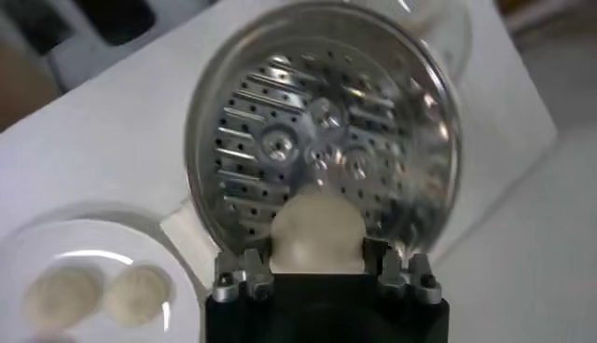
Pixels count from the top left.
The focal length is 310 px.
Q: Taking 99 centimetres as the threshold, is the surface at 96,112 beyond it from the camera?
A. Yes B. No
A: B
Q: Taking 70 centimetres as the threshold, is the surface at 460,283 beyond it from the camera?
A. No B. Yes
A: A
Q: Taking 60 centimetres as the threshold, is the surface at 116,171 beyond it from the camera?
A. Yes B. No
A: B
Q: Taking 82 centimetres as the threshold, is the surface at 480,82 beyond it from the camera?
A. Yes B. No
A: B
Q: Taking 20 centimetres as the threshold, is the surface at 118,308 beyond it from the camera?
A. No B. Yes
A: B
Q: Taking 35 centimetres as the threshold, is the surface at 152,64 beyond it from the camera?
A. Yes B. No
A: A
